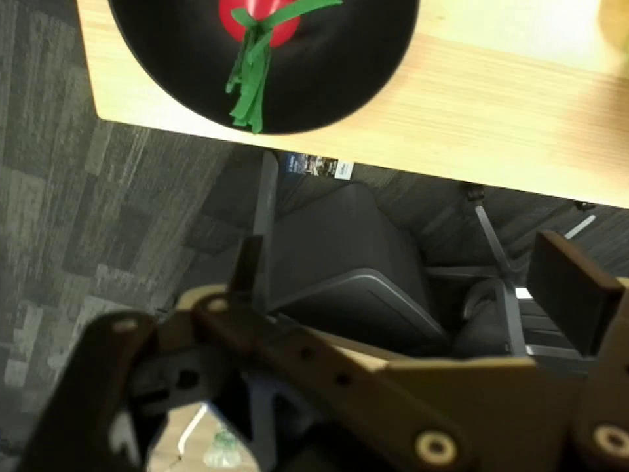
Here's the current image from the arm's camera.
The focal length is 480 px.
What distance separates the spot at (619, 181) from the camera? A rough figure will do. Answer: Estimated at 44 centimetres.
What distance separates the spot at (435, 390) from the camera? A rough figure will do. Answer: Estimated at 9 centimetres.
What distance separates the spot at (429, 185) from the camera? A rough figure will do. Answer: Estimated at 159 centimetres.
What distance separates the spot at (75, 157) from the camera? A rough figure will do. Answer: Estimated at 157 centimetres.
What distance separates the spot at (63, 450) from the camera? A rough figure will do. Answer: Estimated at 7 centimetres.
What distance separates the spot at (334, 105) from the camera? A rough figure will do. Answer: Estimated at 32 centimetres.
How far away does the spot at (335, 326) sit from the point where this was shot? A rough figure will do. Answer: Looks like 146 centimetres.
